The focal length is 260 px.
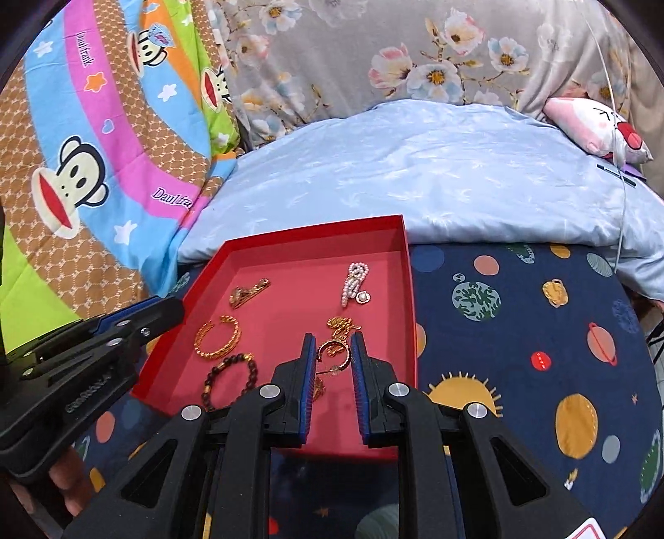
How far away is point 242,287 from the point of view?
325 mm

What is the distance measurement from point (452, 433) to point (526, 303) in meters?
0.207

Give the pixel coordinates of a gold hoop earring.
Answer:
(332, 352)

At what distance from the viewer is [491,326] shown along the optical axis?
0.644ft

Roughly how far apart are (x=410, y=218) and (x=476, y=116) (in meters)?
0.726

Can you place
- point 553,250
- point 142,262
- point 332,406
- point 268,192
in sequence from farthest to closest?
point 268,192
point 142,262
point 553,250
point 332,406

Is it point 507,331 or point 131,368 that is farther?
point 507,331

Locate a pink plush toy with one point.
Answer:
(598, 128)

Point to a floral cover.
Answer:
(415, 54)

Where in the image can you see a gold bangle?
(218, 337)

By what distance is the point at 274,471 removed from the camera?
0.147 metres

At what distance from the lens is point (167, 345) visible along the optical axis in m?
0.223

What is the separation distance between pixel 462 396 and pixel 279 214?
13.57 inches

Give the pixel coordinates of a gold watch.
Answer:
[248,291]

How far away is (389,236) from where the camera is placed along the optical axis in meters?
0.292

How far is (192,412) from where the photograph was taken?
63mm

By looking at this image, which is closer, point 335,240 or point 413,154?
point 335,240

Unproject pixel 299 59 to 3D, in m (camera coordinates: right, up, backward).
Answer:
(-0.129, 0.841, -0.711)

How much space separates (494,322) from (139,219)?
60.8cm

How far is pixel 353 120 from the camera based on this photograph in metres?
0.831

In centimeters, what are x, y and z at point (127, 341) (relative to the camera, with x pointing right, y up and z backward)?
(-8.5, -2.6, -7.8)

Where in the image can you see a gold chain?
(340,324)

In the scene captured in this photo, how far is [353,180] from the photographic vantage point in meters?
0.415
